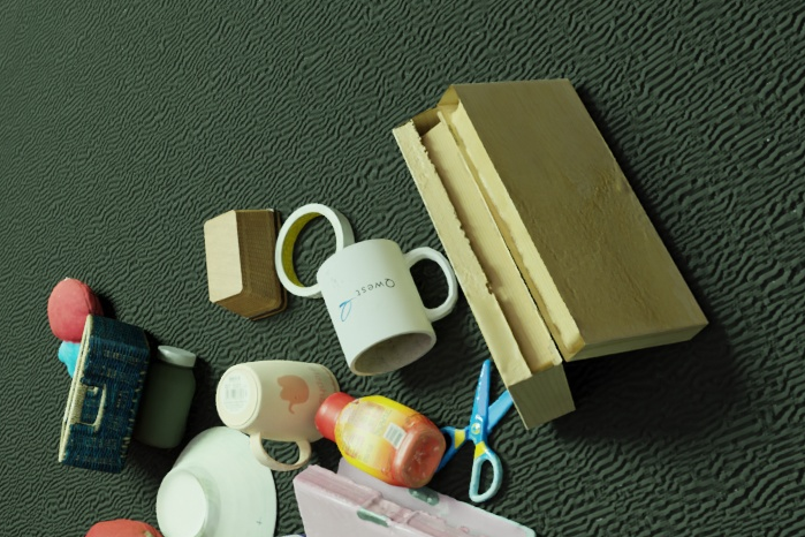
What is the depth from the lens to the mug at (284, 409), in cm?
104.2
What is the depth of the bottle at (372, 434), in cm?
98.1
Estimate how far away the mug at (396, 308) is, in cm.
97.2
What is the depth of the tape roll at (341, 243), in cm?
107.6
